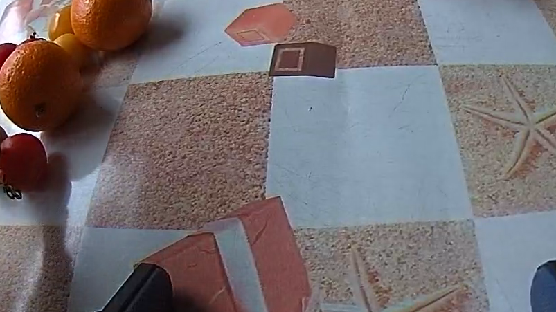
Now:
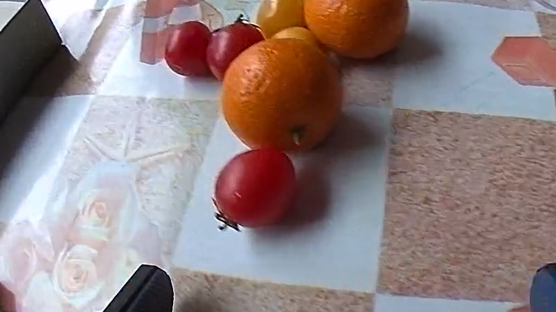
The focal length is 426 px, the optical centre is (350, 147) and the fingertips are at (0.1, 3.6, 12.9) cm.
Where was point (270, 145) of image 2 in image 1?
[23, 122]
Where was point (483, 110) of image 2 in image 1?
[199, 73]
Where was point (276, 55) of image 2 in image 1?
[21, 53]
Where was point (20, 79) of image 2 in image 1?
out of view
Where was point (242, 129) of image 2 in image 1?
[9, 114]
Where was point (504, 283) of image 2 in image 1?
[182, 214]
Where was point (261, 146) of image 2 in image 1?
[20, 123]
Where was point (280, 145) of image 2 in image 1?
[31, 121]
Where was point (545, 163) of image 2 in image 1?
[244, 108]
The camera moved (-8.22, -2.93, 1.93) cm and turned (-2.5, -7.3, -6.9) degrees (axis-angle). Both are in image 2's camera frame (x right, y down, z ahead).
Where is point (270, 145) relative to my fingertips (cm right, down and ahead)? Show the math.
Match in image 1: (23, 122)
Lens distortion: too large to triangulate
Depth by eye ≈ 12.3 cm
Right of the camera = (x - centre x) * depth / focal length = (270 - 350) * 12.3 / 426 = -2.3 cm
Down from the camera = (y - centre y) * depth / focal length = (145 - 147) * 12.3 / 426 = -0.1 cm
Offset = (right, down, depth) - fingertips = (-2.3, -0.1, 12.3) - (0.1, 3.6, 12.9) = (-2.4, -3.7, -0.6) cm
Between the fingers? no
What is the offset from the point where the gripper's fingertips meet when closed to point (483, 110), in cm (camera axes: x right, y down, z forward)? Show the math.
Match in image 1: (199, 73)
Lens distortion: small
Corrected for the turn = (199, 73) rotated by (2.5, 7.3, 6.9) degrees = (267, 43)
Disparity in x = 267 - 483 = -216 px
Pixels from centre = 267 - 350 = -83 px
Depth = (focal length * move right - pixels from centre * move ahead) / disparity = (426 * (-8.22) - (-83) * 1.93) / (-216) = (-3501.72 - (-160.19)) / (-216) = -3341.53 / (-216) = 15.5 cm
Right of the camera ≈ 5.0 cm
Down from the camera ≈ -1.4 cm
Offset = (right, down, depth) - fingertips = (5.0, -1.4, 15.5) - (0.1, 3.6, 12.9) = (4.9, -5.0, 2.6) cm
Between the fingers? no
